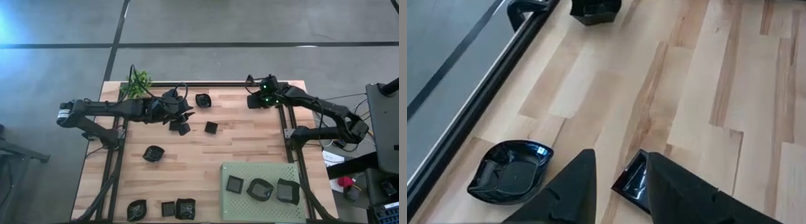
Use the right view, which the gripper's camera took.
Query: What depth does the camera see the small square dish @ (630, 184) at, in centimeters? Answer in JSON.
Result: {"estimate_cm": 35.8}
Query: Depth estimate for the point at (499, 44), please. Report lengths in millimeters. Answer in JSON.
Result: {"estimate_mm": 1820}
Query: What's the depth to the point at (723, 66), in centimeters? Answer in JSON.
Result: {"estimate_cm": 45.3}
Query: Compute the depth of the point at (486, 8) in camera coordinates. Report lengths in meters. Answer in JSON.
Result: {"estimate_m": 2.060}
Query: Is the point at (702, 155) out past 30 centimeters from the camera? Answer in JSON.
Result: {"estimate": true}
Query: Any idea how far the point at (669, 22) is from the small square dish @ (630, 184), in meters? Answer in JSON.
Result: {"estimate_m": 0.299}
